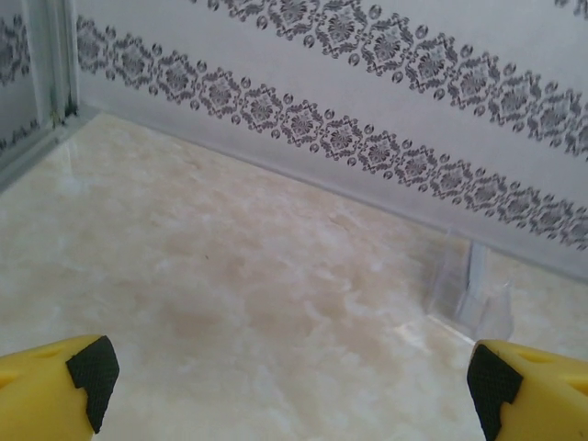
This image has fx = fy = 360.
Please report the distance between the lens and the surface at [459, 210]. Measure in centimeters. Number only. 57.3
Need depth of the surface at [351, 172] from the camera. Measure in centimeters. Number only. 55.0
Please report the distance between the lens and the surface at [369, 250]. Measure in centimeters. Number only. 47.6
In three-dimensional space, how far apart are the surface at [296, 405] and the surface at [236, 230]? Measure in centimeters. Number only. 20.2
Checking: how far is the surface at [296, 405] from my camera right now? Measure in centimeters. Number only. 30.2
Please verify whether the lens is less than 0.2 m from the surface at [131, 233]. no
